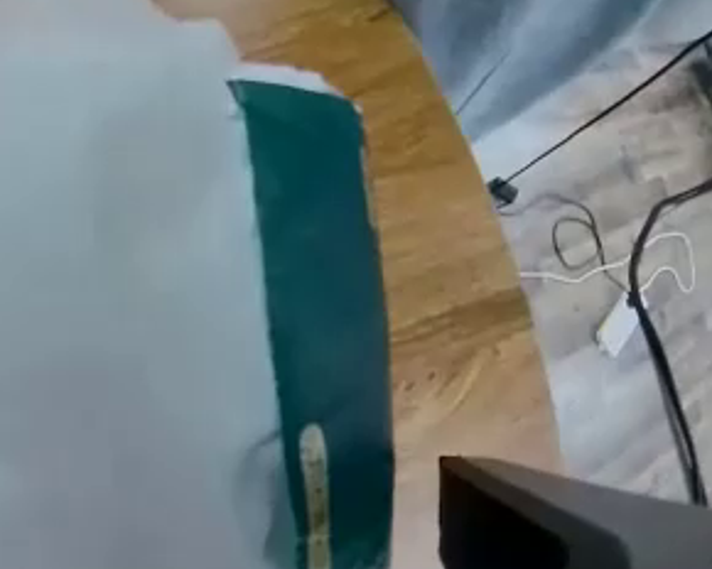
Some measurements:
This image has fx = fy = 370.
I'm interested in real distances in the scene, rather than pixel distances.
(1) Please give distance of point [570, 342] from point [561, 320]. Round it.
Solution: 3in
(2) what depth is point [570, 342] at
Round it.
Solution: 42in
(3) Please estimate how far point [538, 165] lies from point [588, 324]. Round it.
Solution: 19in
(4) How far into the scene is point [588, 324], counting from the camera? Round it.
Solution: 43in
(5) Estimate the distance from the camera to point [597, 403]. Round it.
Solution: 42in
